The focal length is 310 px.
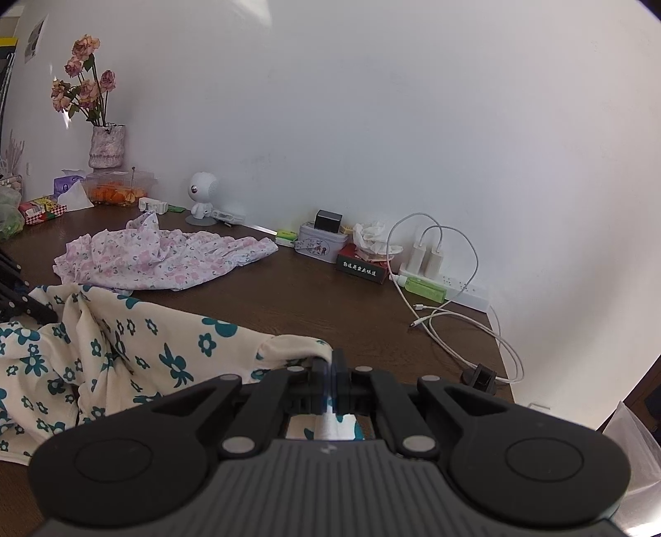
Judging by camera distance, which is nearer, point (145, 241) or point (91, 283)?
point (91, 283)

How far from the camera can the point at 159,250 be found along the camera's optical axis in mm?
455

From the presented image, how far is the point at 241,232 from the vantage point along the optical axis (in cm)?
74.0

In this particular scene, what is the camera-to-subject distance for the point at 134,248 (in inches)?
16.55

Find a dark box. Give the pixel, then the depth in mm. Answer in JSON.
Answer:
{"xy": [364, 264], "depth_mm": 638}

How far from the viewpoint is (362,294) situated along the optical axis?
57.9cm

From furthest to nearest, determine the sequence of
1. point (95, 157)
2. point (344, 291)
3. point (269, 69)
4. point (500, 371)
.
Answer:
point (95, 157), point (269, 69), point (344, 291), point (500, 371)

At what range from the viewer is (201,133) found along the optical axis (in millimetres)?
751

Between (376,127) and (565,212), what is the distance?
18.97 inches

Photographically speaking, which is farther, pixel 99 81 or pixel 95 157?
pixel 95 157

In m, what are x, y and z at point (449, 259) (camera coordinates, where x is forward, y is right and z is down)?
(0.675, 0.274, -0.049)

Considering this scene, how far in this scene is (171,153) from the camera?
801 mm

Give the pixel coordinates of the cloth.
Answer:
(123,351)

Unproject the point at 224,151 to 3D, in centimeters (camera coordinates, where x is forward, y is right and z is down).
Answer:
(75.0, -28.7, -34.9)

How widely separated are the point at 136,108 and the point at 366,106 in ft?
2.588

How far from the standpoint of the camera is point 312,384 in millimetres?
101

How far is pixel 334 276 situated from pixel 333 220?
0.434ft

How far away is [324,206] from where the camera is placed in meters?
0.725

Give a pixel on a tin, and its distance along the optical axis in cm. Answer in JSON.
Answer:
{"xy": [322, 244], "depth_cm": 67.6}

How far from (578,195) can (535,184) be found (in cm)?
12.1
